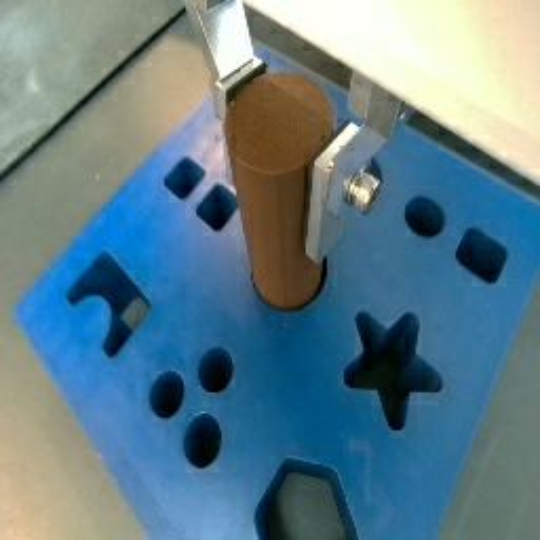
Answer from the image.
> What's the camera's distance to the spot at (262, 296) in cm?
17.9 cm
> The spot at (298, 513) vs the spot at (359, 152): is the first one nearer the camera? Write 1 for yes and 0 for no.
0
> I'd like the distance from the camera to the spot at (488, 20). Report lengths in cm.
6.1 cm
> For this image, determine the depth of the spot at (370, 393). Report lengths in cm.
15.7 cm
